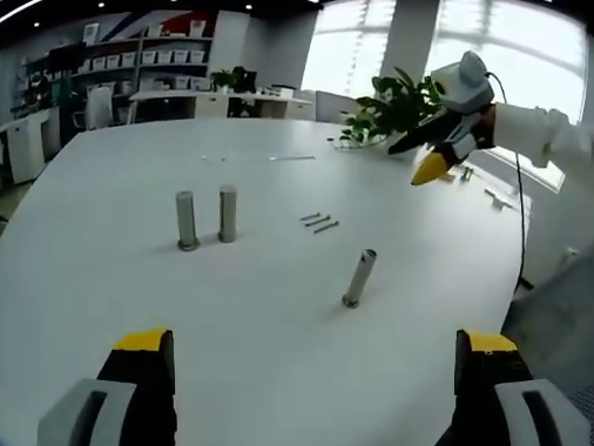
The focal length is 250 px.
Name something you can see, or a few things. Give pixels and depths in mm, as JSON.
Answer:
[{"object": "potted plant", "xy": [389, 108], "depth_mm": 810}]

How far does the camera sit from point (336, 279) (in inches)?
10.55

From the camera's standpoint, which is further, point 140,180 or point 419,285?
point 140,180

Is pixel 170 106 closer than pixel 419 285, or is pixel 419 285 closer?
pixel 419 285

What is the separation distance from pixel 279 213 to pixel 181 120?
813 mm

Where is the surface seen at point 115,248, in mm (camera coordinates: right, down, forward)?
(-217, 29, 238)

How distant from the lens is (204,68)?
4.26 meters

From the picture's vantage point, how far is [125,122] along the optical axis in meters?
3.82

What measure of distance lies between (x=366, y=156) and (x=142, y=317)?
2.621 feet

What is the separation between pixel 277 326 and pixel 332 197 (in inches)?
11.81

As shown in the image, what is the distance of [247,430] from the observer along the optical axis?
12.0 centimetres

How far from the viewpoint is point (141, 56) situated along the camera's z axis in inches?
131.55

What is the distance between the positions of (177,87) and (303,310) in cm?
549.5

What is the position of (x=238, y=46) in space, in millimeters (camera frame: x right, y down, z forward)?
(-1329, -3870, 4358)

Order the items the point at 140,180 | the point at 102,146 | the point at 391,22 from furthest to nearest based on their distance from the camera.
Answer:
the point at 391,22, the point at 102,146, the point at 140,180

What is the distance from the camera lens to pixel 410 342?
0.20 metres

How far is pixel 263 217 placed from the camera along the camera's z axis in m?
0.35

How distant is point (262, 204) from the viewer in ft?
1.27
